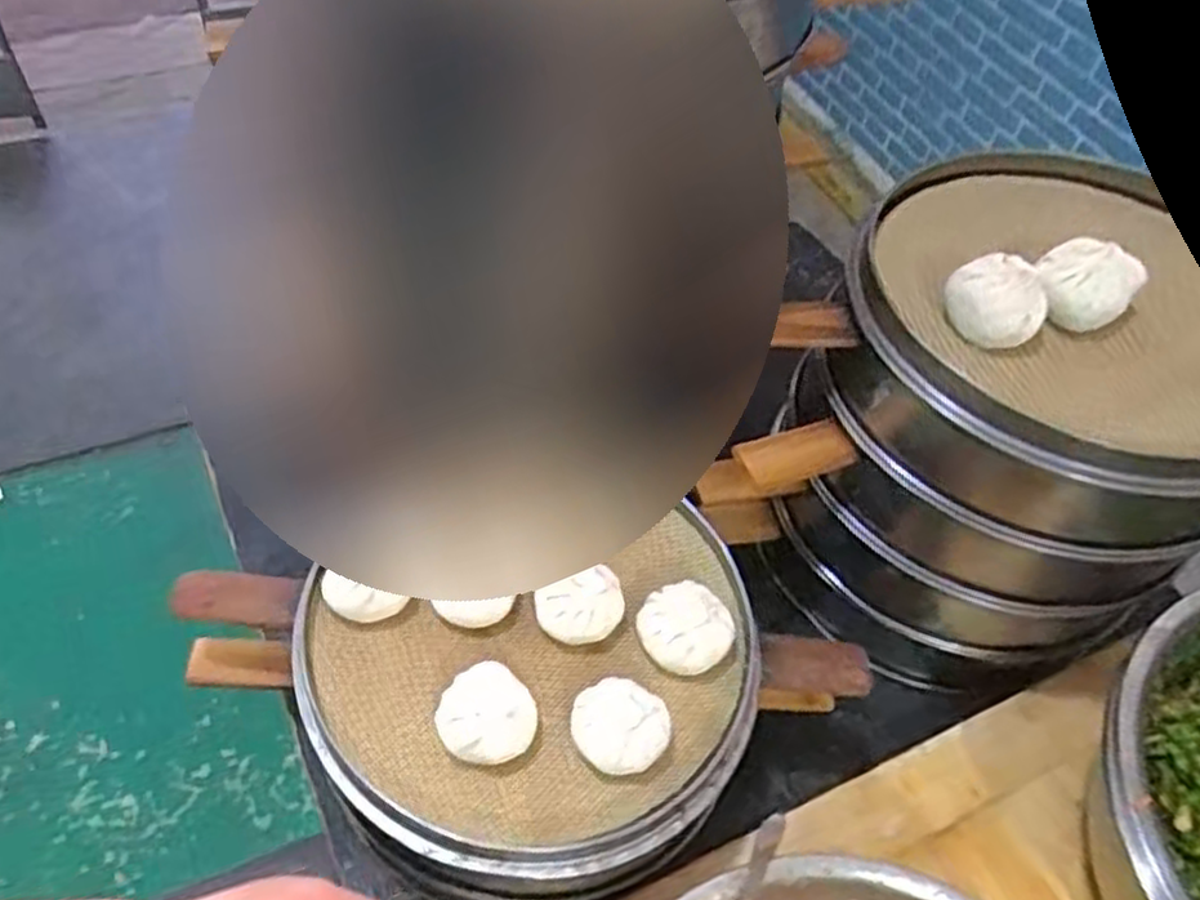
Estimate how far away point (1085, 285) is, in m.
0.475
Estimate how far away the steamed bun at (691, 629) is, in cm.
49.2
